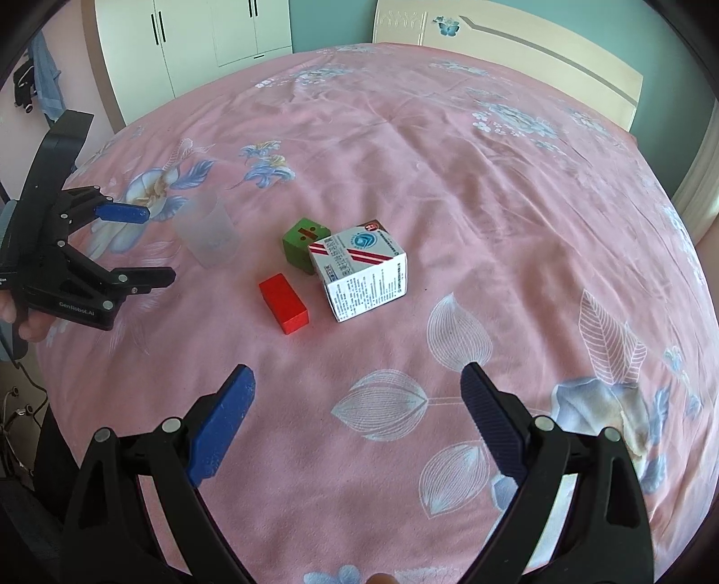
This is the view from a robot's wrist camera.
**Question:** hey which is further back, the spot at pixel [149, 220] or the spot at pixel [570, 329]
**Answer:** the spot at pixel [149, 220]

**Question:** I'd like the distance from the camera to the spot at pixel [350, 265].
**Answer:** 0.172 metres

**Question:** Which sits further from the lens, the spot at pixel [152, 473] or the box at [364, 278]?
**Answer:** the box at [364, 278]

